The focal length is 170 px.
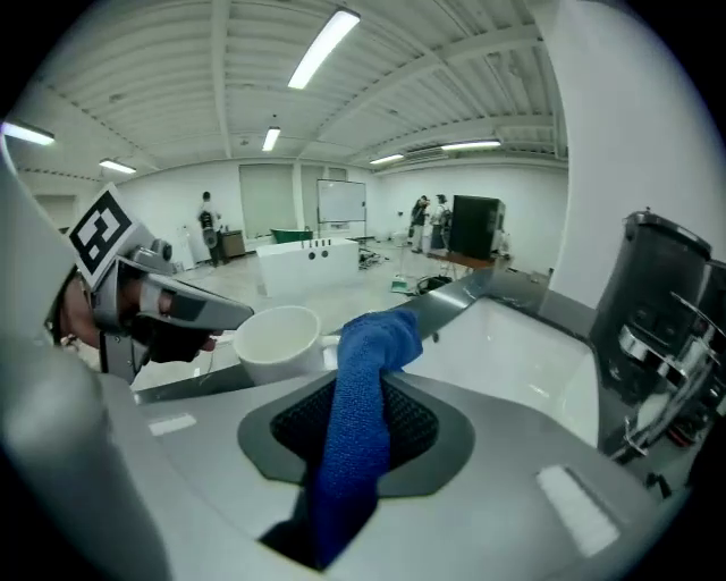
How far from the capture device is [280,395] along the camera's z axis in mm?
67

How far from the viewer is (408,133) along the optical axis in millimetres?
3002

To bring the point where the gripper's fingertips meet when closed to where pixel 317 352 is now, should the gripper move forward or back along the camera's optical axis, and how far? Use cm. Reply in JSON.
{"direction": "forward", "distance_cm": 3.1}

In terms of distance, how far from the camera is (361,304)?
6.942 feet

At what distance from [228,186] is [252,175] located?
2.329 ft

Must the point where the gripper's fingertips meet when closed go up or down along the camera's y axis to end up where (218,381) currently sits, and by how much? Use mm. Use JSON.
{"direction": "down", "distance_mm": 64}

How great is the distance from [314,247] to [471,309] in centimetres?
226.3

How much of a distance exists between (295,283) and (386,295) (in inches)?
51.39

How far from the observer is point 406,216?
16.469 feet

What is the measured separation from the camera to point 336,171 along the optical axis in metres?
4.66

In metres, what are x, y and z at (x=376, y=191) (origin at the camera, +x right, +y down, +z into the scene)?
(0.423, -3.088, 5.010)

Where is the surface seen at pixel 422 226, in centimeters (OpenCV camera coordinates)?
(159.4, -165.1, 428.2)

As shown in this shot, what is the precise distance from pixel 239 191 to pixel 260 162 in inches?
37.47

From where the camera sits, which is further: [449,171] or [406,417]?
[449,171]

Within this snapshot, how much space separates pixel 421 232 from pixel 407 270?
178.1cm

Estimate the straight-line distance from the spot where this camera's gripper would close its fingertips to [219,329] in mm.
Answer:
128

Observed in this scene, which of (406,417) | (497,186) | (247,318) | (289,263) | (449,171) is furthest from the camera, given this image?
(449,171)

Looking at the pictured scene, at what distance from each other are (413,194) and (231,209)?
5.22 m

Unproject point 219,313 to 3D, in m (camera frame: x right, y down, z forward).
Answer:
(-0.128, 0.023, 0.126)

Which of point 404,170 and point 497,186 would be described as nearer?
point 497,186

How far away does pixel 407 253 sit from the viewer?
4.48 metres

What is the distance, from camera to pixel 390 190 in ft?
16.72

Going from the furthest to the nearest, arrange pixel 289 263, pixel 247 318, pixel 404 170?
pixel 404 170 → pixel 289 263 → pixel 247 318

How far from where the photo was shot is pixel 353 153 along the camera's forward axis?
13.680 ft

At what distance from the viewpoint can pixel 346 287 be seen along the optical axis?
8.345 feet

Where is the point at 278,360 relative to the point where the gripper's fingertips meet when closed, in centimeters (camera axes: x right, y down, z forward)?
(-5.3, -0.2, 0.2)
